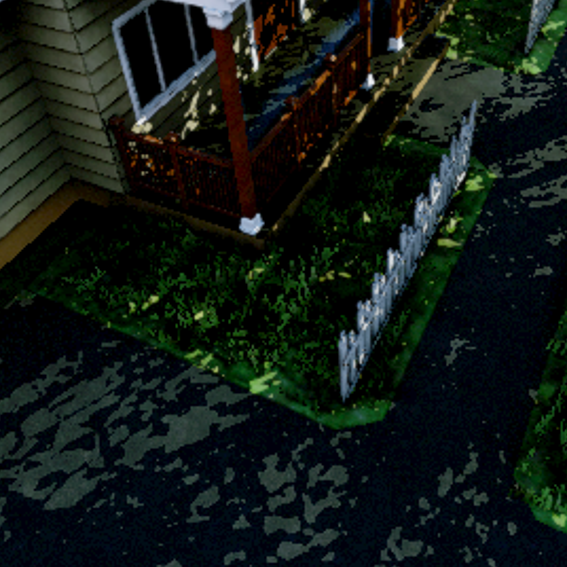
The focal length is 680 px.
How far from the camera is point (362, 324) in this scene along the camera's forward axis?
653cm

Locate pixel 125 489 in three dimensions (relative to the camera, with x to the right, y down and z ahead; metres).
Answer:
(-1.40, 1.79, 6.42)

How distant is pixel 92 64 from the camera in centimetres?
720

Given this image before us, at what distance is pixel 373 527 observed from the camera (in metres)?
6.09

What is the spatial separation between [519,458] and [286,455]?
83.9 inches

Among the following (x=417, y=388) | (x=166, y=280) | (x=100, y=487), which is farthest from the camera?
(x=166, y=280)

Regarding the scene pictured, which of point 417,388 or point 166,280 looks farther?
point 166,280

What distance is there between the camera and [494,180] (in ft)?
29.0

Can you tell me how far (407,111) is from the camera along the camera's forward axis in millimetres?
9892

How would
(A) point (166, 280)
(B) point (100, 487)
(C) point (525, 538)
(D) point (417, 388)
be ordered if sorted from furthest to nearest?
(A) point (166, 280) → (D) point (417, 388) → (B) point (100, 487) → (C) point (525, 538)

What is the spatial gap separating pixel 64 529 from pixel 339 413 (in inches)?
104

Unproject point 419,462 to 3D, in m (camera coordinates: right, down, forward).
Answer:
(1.26, 1.59, 6.42)

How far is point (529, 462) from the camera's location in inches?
249

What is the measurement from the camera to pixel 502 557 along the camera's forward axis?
19.2ft

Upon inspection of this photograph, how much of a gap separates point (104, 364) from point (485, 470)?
391cm

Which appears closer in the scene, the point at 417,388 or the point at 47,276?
the point at 417,388

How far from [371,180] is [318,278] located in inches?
68.2

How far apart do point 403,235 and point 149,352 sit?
9.63 ft

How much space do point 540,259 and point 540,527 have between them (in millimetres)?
3142

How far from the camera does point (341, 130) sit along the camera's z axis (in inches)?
356

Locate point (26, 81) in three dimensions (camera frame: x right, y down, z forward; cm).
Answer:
(-295, -235, 764)

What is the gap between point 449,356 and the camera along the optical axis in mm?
7125
